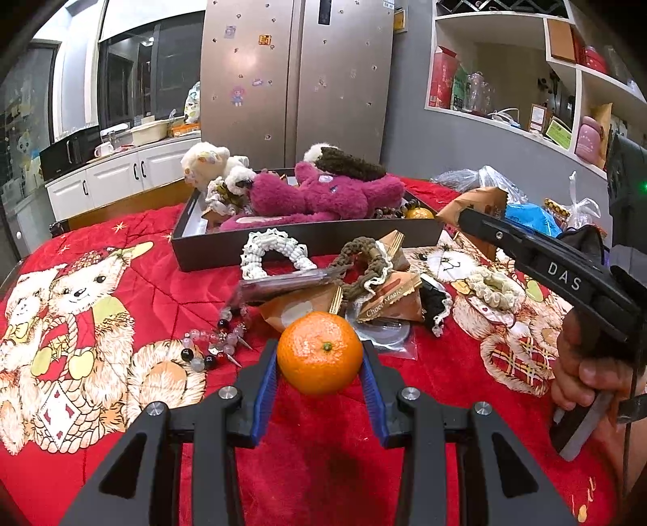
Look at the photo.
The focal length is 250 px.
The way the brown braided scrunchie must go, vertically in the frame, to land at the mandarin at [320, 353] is down.
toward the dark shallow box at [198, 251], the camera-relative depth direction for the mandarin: farther
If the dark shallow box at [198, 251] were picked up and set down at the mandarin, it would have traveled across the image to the right.
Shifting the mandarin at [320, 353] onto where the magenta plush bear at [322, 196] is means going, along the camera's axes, 0 cm to the right, 12 cm up and 17 cm forward.
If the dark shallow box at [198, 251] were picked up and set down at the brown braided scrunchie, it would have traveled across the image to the right.
